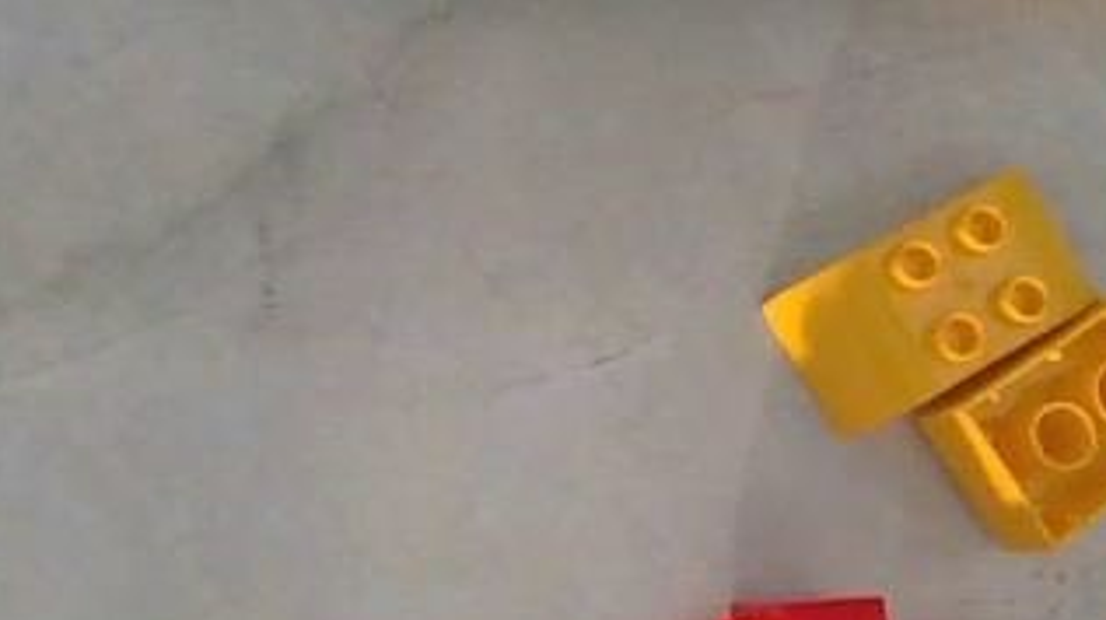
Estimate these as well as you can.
Q1. How wide does the hand have to open to take the yellow brick at [978, 278] in m?
A1. 0.031 metres

Q2. What length does the yellow brick at [978, 278] have in m?
A2. 0.059 metres

Q3. At what distance from the camera does the yellow brick at [978, 278] appear in m?
A3. 0.269 metres

